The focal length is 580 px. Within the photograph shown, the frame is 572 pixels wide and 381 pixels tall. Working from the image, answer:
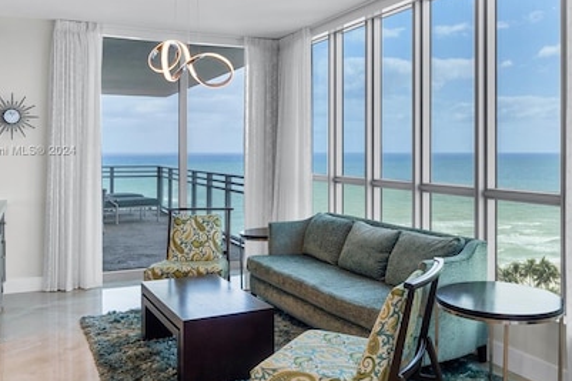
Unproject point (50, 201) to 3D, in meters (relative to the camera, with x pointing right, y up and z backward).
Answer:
(-2.34, -0.10, -6.12)

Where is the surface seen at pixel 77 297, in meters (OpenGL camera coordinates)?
(-1.98, -1.02, -5.92)

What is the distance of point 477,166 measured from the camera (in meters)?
3.90

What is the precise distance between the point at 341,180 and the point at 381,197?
723 mm

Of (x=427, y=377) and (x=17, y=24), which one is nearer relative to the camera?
(x=427, y=377)

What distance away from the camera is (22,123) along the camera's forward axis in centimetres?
609

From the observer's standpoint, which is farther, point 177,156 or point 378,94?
point 177,156

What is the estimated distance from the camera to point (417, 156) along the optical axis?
4590 millimetres

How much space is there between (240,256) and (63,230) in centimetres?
183

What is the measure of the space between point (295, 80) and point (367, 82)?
1.21 meters

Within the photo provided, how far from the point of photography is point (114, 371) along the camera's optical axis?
381 centimetres

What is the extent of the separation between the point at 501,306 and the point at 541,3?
2037 millimetres

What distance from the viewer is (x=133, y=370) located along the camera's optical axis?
380 cm

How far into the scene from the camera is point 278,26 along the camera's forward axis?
243 inches

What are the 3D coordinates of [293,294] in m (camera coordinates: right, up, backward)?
(0.06, -0.79, -4.52)

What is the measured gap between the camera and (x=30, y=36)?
239 inches

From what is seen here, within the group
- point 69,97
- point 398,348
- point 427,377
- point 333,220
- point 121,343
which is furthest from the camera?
point 69,97

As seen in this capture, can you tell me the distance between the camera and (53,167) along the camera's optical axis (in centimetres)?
611

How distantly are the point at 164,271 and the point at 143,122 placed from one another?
2.45 meters

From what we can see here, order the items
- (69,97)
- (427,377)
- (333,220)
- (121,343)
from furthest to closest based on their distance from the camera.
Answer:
(69,97) > (333,220) > (121,343) > (427,377)

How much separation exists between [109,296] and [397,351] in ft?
13.5

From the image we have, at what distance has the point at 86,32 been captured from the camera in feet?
20.1

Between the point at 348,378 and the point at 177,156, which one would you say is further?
the point at 177,156
